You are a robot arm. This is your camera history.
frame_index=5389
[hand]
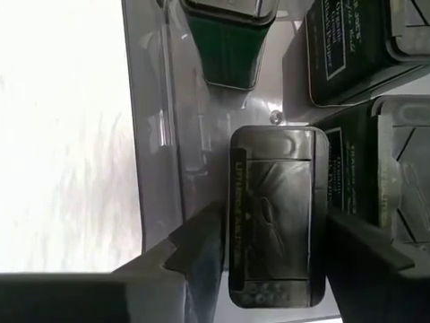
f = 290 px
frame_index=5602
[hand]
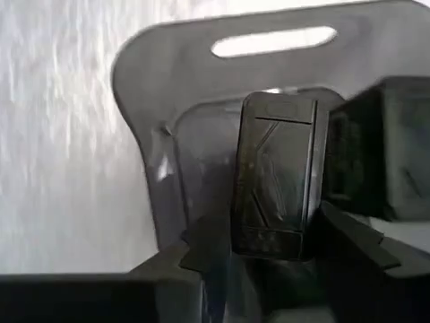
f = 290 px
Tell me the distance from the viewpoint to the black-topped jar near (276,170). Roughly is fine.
Its depth is about 0.10 m.
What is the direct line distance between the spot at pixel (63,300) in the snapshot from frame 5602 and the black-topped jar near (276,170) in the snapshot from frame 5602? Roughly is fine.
It comes to 0.07 m.
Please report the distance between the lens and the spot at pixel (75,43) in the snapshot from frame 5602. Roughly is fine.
I'd say 0.20 m.
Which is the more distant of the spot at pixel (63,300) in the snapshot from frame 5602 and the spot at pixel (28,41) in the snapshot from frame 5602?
Looks like the spot at pixel (28,41) in the snapshot from frame 5602.
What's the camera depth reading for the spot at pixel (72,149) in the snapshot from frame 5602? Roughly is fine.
Close to 0.19 m.
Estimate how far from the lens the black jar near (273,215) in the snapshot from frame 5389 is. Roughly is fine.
Roughly 0.09 m.
